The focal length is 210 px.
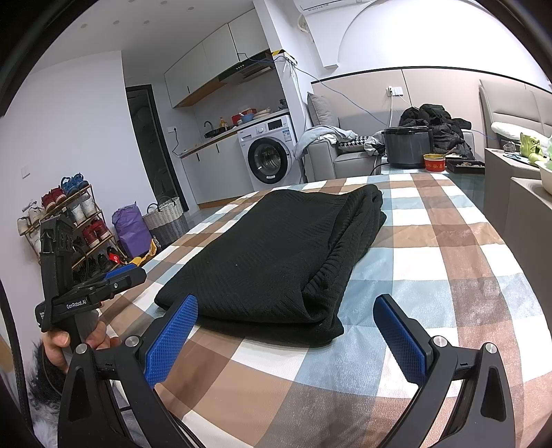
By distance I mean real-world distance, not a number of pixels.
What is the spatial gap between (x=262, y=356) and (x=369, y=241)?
197 mm

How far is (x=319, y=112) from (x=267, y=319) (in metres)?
2.184

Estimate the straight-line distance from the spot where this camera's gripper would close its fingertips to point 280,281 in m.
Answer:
0.076

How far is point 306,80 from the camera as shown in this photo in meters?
1.887

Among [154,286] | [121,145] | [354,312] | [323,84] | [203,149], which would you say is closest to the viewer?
[354,312]

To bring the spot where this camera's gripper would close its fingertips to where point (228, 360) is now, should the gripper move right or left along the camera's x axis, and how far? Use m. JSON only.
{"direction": "left", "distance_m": 0.053}

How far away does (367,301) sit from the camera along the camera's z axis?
19.8 cm

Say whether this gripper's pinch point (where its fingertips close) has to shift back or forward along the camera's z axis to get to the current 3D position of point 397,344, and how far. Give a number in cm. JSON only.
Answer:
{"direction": "back", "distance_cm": 5.3}

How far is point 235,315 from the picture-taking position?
0.612ft

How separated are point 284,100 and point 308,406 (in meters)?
2.362

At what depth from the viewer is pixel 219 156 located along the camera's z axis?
250.8 centimetres

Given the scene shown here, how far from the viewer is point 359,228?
0.266m

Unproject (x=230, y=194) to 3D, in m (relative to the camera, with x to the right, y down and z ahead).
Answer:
(-0.721, -0.577, 2.726)

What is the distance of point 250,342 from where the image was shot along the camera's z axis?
0.184 m

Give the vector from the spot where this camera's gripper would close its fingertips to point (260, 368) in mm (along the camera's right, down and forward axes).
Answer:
(-22, 78, 28)

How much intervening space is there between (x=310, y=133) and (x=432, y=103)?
5.464ft

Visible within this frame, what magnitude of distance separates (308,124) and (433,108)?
126.0 cm

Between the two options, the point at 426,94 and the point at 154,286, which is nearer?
the point at 154,286

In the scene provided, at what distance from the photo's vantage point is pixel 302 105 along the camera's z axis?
1787 mm

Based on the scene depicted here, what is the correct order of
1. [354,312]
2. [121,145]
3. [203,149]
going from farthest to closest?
1. [203,149]
2. [121,145]
3. [354,312]

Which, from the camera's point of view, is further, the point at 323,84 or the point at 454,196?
the point at 323,84

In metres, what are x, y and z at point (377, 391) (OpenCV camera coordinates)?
(0.068, 0.114, 0.112)

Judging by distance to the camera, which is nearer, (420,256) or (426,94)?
(420,256)

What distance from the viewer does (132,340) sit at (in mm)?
61

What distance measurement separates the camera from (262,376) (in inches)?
5.87

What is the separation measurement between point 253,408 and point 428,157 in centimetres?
113.2

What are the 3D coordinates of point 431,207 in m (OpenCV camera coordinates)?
(0.273, -0.055, 0.319)
